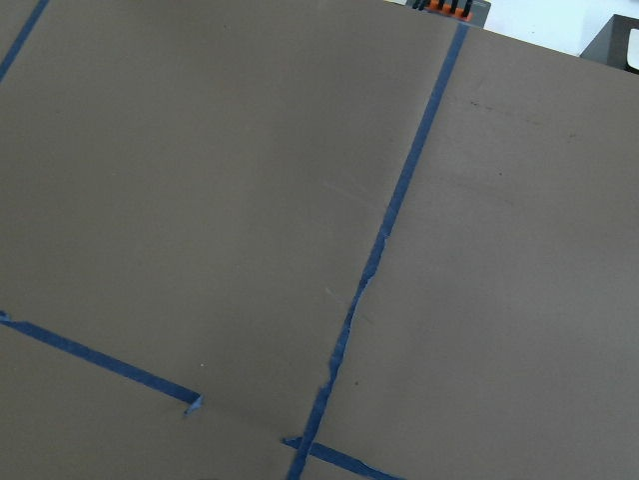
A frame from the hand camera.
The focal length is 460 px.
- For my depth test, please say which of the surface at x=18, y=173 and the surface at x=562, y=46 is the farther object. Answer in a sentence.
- The more distant is the surface at x=562, y=46.
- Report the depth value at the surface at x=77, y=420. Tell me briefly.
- About 36.4 cm from the camera.
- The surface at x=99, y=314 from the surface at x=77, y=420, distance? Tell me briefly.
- ~8.3 cm
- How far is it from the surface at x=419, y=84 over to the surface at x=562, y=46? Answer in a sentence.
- It's about 23.8 cm.
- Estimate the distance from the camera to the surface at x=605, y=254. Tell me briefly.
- About 38.2 cm.
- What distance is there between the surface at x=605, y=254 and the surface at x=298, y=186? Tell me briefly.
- Just about 26.4 cm.
